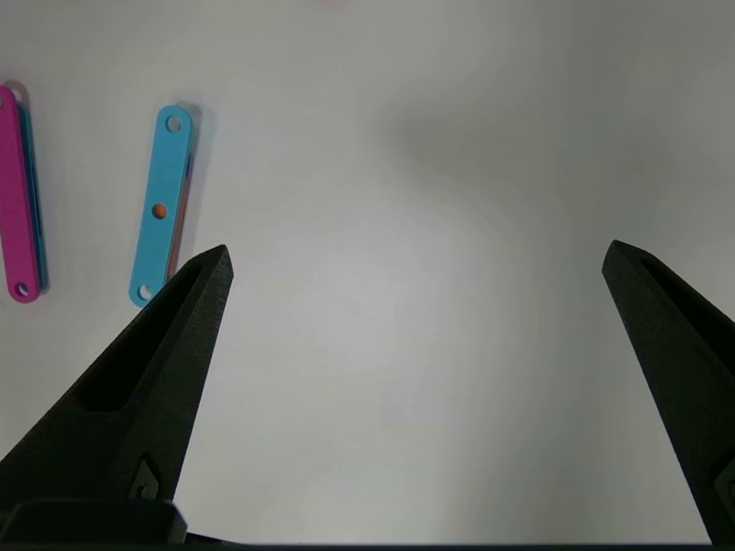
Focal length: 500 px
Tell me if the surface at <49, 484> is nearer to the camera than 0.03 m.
No
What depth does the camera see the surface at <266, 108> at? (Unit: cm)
28.1 cm
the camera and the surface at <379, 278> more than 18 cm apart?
Yes
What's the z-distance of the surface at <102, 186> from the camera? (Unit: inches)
12.0 in
